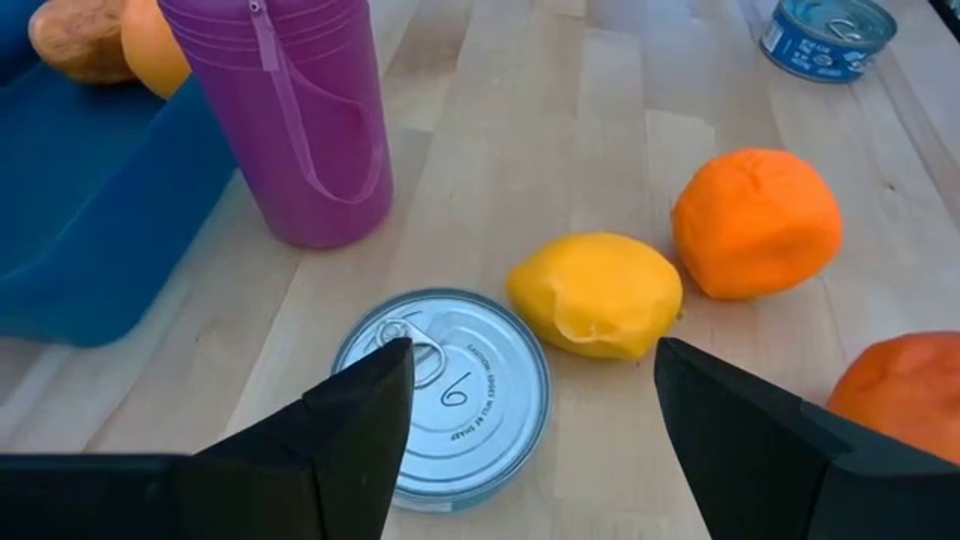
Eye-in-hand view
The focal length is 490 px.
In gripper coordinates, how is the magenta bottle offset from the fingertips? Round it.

Left: 3 inches, then up: 3 inches, then forward: 3 inches.

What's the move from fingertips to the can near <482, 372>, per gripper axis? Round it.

Left: 0 inches, then down: 2 inches, then forward: 3 inches.

